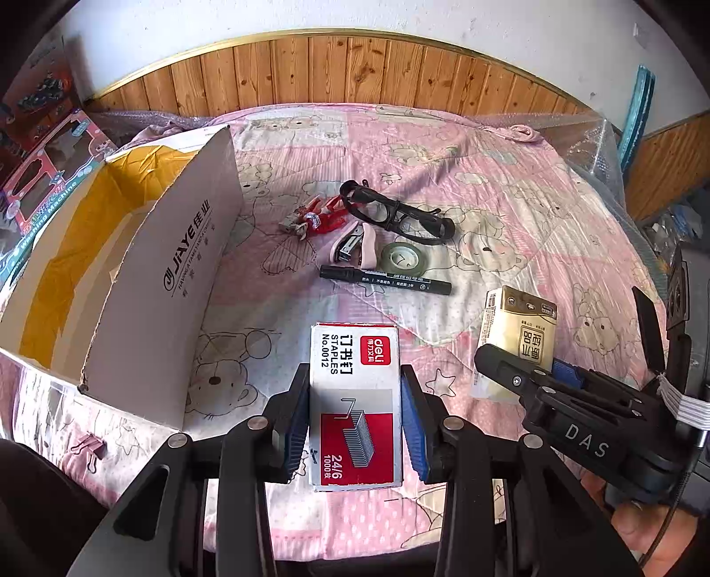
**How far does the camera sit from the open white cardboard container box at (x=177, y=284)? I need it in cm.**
19.2cm

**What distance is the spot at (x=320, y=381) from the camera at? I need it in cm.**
10.5cm

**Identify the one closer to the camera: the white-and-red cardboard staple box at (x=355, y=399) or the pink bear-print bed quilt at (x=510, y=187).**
the white-and-red cardboard staple box

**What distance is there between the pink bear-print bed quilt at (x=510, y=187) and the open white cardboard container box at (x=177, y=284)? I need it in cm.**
53.6cm

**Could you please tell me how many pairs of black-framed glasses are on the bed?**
One

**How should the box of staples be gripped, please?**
Gently by its sides, without crushing it

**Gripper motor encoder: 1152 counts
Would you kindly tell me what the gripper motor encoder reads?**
1152 counts

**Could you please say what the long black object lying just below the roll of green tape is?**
A black marker pen

